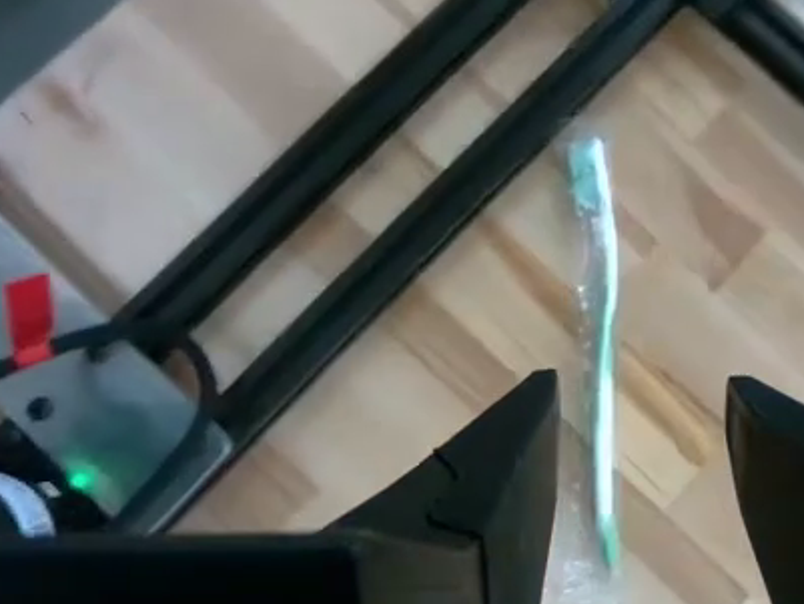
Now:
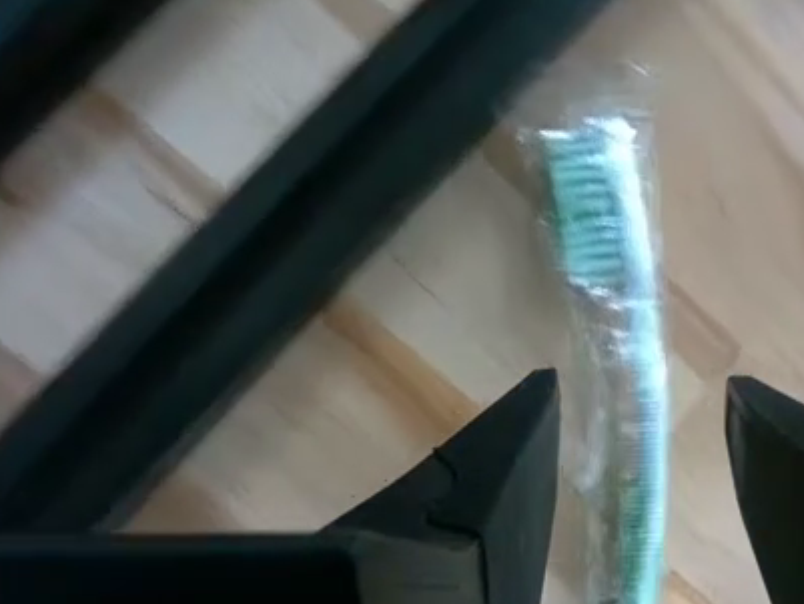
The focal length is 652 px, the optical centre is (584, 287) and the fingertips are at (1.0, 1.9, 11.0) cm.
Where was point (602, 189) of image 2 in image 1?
[590, 164]
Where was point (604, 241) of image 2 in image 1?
[590, 185]
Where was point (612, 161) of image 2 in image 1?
[593, 154]
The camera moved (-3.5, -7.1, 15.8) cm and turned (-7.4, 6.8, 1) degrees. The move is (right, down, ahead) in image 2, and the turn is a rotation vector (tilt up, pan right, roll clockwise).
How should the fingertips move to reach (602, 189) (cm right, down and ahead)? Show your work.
In image 1: (590, 164)
Lens distortion: small
With the camera's turn undone = (590, 164) rotated by (7.4, -6.8, -1) degrees = (508, 74)
Disparity in y = 74 - 189 = -115 px
Pixels from centre = 74 - 287 = -213 px
Depth = (focal length * move down - pixels from centre * move ahead) / disparity = (652 * (-7.1) - (-213) * 15.8) / (-115) = (-4629.2 - (-3365.4)) / (-115) = -1263.8 / (-115) = 11.0 cm
Right of the camera = (x - centre x) * depth / focal length = (602 - 584) * 11.0 / 652 = 0.3 cm
Down from the camera = (y - centre y) * depth / focal length = (189 - 287) * 11.0 / 652 = -1.7 cm
From the fingertips = (right, down, depth) - fingertips = (0.3, -1.7, 11.0) - (1.0, 1.9, 11.0) = (-0.7, -3.6, 0.0) cm
Between the fingers? no
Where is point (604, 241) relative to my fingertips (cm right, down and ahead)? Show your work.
In image 1: (590, 185)
Lens distortion: small
With the camera's turn undone = (590, 185) rotated by (7.4, -6.8, -1) degrees = (509, 96)
Disparity in y = 96 - 241 = -145 px
Pixels from centre = 96 - 287 = -191 px
Depth = (focal length * move down - pixels from centre * move ahead) / disparity = (652 * (-7.1) - (-191) * 15.8) / (-145) = (-4629.2 - (-3017.8)) / (-145) = -1611.4 / (-145) = 11.1 cm
Right of the camera = (x - centre x) * depth / focal length = (604 - 584) * 11.1 / 652 = 0.3 cm
Down from the camera = (y - centre y) * depth / focal length = (241 - 287) * 11.1 / 652 = -0.8 cm
From the fingertips = (right, down, depth) - fingertips = (0.3, -0.8, 11.1) - (1.0, 1.9, 11.0) = (-0.7, -2.7, 0.1) cm
Between the fingers? no
